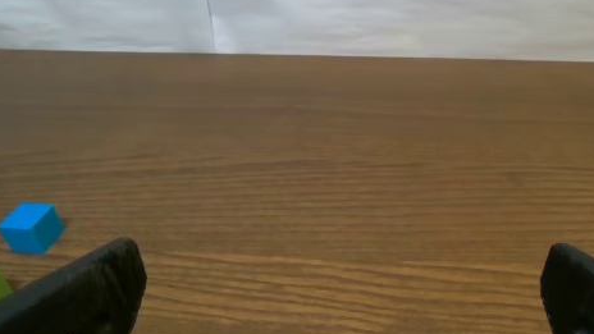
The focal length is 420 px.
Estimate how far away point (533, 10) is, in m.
0.578
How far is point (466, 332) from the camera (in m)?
0.265
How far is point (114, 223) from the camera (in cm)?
34.5
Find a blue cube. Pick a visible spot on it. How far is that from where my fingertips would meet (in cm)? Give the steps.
Where the fingertips would meet: pixel (341, 263), depth: about 9.9 cm
Blue cube: pixel (30, 227), depth: about 30.6 cm
Forward = object depth - fingertip depth = 30.6 - 9.9 = 20.7 cm
Right of the fingertips: about -22.9 cm
Down from the fingertips: about 3.7 cm
Total distance = sqrt(forward^2 + right^2 + down^2) = sqrt(20.7^2 + (-22.9)^2 + 3.7^2) = 31.1 cm
